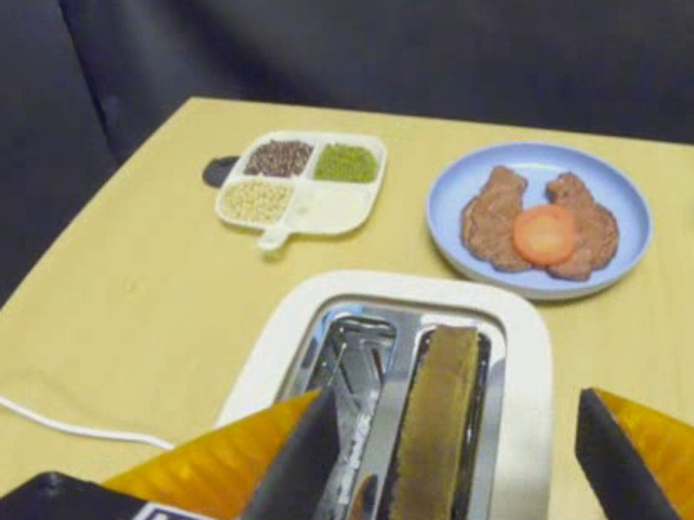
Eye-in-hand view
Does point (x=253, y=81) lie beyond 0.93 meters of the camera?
no

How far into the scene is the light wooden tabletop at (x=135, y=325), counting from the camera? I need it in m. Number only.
0.428

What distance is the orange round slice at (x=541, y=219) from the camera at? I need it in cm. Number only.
44.7

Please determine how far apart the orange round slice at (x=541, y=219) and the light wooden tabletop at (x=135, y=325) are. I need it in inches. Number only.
14.3

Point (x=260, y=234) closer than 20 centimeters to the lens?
no

